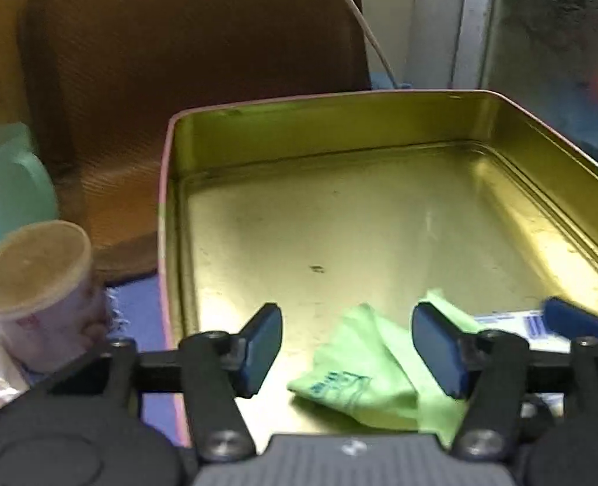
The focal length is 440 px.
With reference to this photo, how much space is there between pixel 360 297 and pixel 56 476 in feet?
0.767

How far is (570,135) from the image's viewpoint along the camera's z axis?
1.385ft

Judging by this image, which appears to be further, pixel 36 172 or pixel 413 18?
pixel 413 18

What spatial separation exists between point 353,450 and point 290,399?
0.168 metres

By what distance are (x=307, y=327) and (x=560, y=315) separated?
0.141 meters

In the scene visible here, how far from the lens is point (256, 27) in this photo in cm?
39.1

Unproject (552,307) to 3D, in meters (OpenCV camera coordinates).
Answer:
(0.123, 0.034, 0.186)

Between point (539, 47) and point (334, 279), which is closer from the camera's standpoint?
point (334, 279)

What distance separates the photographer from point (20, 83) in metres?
0.337

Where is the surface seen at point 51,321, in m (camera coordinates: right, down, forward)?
(-0.137, 0.044, 0.209)

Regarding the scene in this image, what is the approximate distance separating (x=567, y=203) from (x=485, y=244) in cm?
8.8

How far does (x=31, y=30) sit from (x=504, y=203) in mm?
454

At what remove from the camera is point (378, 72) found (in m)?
0.519

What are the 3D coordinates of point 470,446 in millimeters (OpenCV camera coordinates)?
(25, 32, 58)

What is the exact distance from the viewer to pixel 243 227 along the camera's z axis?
1.062 ft

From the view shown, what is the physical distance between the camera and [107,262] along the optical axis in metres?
0.299

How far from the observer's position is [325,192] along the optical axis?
35.7 cm

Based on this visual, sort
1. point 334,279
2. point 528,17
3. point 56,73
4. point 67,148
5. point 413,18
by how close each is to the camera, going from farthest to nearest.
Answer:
point 413,18
point 528,17
point 67,148
point 56,73
point 334,279

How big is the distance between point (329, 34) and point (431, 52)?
0.171m

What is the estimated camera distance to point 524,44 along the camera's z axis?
0.427 meters

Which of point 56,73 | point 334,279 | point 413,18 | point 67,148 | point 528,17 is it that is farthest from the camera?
point 413,18

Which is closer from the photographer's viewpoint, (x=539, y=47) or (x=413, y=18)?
(x=539, y=47)

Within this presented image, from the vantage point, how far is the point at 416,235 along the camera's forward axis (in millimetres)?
318
